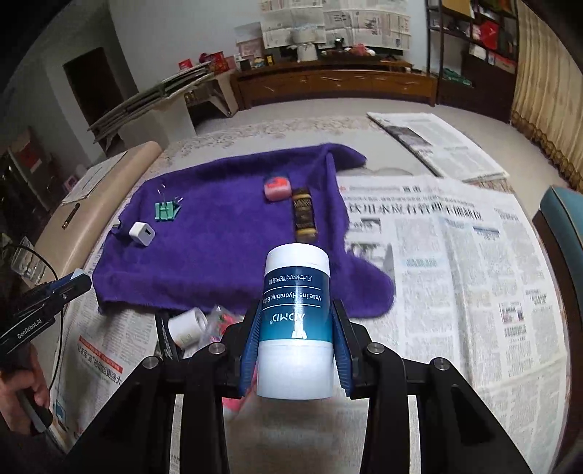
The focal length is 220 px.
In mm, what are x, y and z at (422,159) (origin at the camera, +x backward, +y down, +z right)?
(-291, -140, 197)

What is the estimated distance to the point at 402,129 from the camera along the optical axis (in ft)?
1.158

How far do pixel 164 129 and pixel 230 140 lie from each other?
1.135 meters

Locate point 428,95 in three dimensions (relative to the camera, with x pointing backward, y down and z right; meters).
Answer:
(-1.359, -1.339, 1.157)

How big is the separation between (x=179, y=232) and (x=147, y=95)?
1.240 metres

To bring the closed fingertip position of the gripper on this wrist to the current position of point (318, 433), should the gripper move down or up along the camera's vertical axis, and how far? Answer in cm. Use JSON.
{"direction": "down", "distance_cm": 10.4}

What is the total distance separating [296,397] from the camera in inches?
2.79

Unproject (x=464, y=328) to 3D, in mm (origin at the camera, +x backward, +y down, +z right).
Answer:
(-151, 71, 151)

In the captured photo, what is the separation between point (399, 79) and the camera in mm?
1324

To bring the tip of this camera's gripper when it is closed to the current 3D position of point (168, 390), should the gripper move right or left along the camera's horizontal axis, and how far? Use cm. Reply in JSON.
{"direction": "left", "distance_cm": 4.5}

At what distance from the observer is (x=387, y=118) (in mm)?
387

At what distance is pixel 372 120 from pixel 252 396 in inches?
19.73

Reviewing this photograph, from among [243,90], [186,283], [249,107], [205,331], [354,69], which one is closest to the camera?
[205,331]

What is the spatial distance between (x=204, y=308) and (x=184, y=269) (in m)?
0.070

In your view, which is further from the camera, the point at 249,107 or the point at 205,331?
the point at 249,107

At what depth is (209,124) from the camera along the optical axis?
1.702m

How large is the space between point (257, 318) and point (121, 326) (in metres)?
0.235

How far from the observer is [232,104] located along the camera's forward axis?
1652mm

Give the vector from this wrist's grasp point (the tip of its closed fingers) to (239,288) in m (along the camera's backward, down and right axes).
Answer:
(-0.045, -0.005, -0.046)

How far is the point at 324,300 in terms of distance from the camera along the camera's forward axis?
3.69 inches

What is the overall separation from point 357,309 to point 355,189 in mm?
159

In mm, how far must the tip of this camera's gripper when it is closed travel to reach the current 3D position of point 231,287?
71

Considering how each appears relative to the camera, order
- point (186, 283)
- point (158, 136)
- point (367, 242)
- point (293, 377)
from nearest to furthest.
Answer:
point (293, 377) < point (186, 283) < point (367, 242) < point (158, 136)

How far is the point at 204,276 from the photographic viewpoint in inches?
7.33

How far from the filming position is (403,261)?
203mm

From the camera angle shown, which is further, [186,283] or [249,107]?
[249,107]

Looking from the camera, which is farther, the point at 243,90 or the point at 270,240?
the point at 243,90
